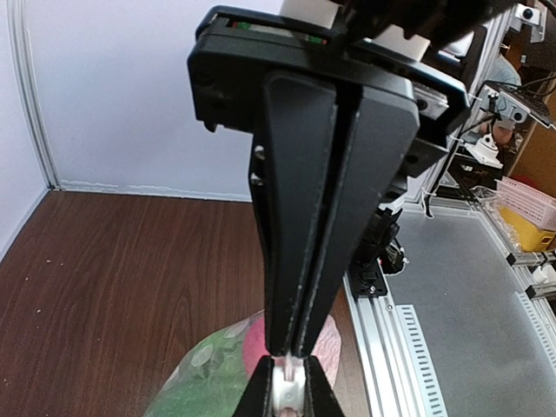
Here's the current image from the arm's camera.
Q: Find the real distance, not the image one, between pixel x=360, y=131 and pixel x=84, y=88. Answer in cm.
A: 67.1 centimeters
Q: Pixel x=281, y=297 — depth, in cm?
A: 7.4 centimeters
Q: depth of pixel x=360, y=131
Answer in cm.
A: 7.4 centimeters
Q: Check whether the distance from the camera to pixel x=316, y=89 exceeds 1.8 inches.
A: yes
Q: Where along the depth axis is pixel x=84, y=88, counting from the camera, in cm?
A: 49.1 centimeters
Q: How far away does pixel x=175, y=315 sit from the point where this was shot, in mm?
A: 420 millimeters
